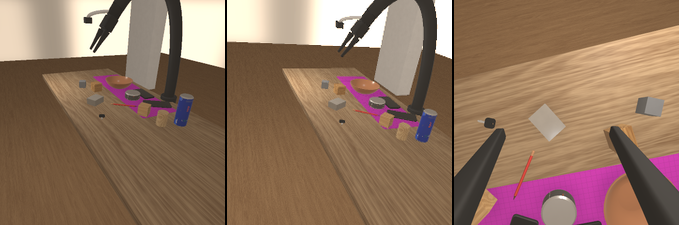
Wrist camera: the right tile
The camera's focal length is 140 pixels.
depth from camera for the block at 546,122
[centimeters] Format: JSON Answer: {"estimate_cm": 33.4}
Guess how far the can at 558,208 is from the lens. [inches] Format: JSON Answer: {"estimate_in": 13.2}
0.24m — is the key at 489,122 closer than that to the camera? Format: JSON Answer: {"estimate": false}
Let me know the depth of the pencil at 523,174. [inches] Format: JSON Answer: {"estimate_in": 14.0}
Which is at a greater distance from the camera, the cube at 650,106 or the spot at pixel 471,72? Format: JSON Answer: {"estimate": "spot at pixel 471,72"}
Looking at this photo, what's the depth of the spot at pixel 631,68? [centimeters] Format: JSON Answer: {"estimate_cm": 37.8}
